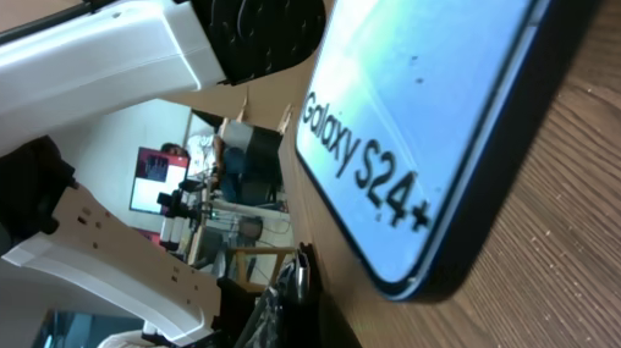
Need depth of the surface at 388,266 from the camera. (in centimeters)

About 6.0 cm.

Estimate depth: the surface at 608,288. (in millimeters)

About 202 mm.

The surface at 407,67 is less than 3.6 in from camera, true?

Yes.

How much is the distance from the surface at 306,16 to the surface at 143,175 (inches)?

About 125.1 in.

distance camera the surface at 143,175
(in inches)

About 122.0 in.

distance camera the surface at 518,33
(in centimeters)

About 4.5 cm.

